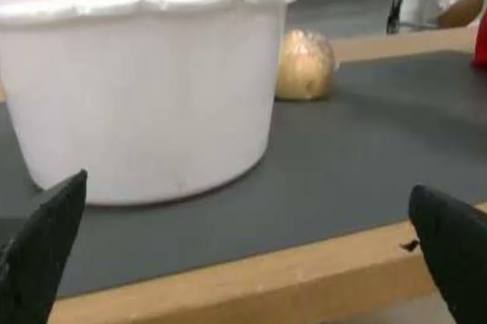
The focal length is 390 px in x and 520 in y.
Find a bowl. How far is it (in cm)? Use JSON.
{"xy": [140, 95], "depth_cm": 21.3}
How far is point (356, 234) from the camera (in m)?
0.216
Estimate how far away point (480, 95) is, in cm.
41.9
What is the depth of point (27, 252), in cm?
9.1
